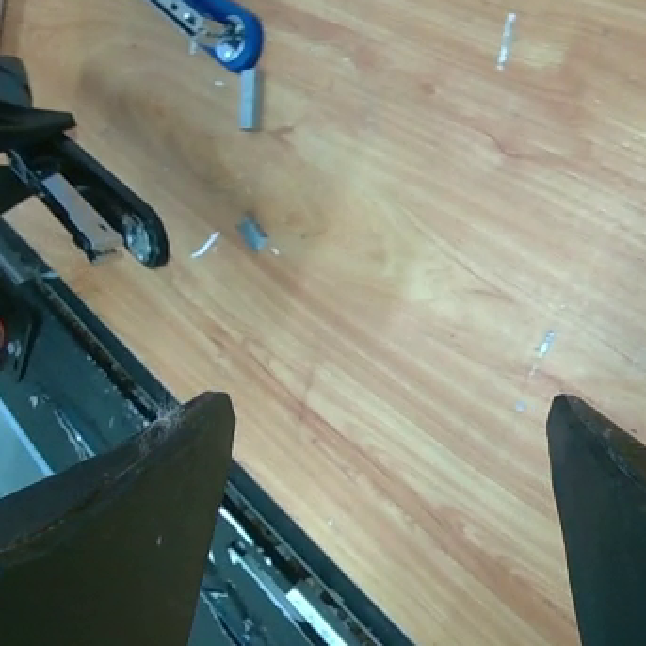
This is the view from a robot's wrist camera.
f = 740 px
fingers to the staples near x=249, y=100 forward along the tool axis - 31.2cm
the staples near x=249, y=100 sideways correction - 9.9cm left
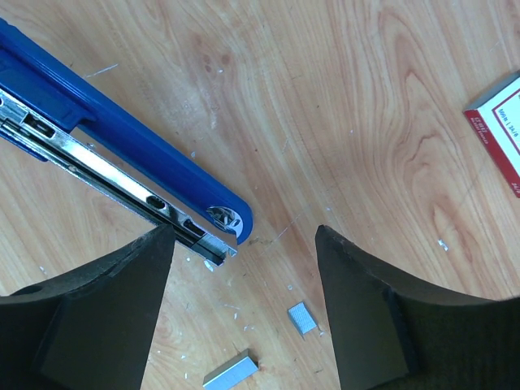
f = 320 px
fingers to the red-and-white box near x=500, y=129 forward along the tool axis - 6.5cm
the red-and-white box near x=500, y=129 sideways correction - 14.8cm right
